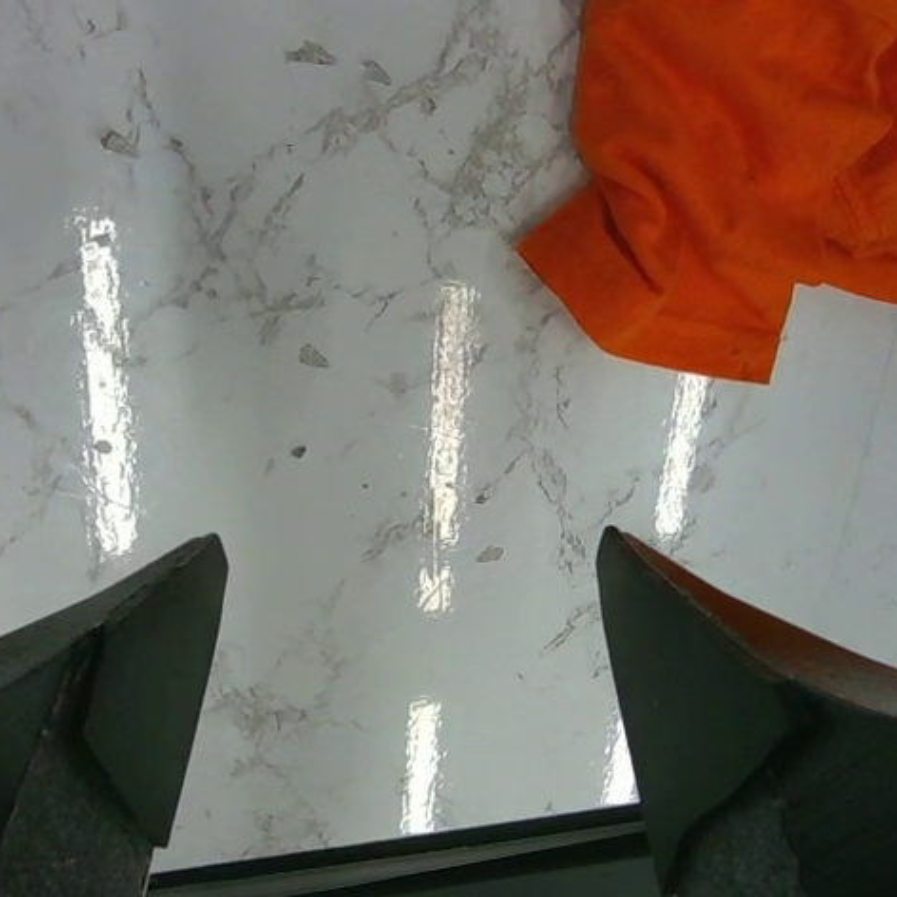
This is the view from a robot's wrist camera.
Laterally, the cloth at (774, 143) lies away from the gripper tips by 114 millimeters to the right.
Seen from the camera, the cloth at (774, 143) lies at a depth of 230 millimeters.
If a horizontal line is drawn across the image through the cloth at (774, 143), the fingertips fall below it.
